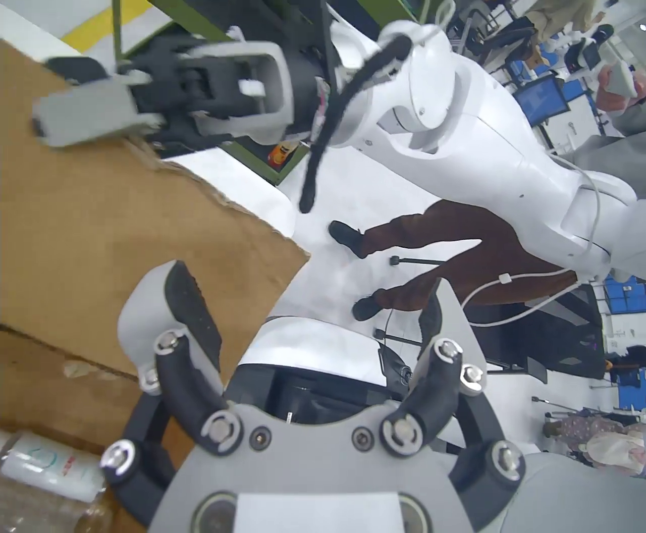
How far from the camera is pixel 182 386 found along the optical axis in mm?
67

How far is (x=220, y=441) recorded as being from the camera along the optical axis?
0.056 meters

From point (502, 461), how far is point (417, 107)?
21.5 cm

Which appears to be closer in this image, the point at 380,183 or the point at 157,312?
the point at 157,312

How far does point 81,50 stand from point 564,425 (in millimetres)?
4300

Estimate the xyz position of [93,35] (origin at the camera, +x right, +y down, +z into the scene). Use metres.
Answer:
(-0.836, -0.888, 0.788)

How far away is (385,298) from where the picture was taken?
1.126 meters

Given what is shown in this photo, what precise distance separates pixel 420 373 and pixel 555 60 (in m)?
4.702

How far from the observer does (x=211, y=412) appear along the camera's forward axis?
6.3 cm

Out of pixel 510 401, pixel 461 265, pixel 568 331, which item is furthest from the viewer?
pixel 510 401

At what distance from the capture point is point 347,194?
1.377 m

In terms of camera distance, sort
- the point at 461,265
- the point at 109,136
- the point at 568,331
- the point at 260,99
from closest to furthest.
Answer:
the point at 109,136
the point at 260,99
the point at 461,265
the point at 568,331

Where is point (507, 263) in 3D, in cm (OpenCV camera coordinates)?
(53.3, -1.5, 64.3)

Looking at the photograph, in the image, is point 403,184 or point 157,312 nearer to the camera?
point 157,312

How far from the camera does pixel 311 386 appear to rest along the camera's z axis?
709mm

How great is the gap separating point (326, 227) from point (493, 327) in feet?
3.063

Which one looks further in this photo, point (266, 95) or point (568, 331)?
point (568, 331)

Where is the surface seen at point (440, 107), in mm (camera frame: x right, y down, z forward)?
(106, -135, 194)

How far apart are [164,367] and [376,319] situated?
1.316 meters

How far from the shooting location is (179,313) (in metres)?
0.089

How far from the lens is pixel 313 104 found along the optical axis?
0.143 m

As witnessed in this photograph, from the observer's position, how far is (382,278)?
1.380 metres

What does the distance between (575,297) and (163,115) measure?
1.570 m
